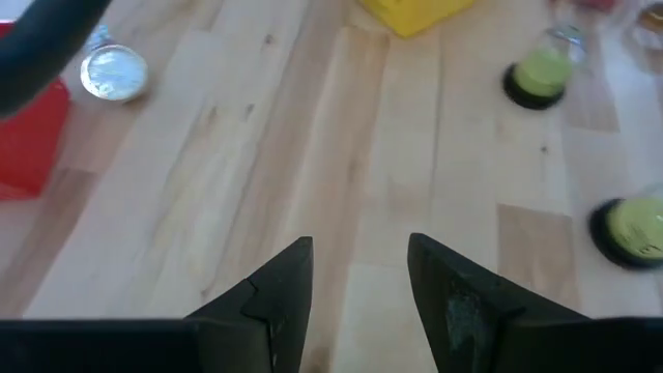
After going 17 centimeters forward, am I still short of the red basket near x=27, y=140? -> No.
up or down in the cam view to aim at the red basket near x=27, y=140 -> Up.
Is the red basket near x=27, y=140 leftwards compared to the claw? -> Yes.
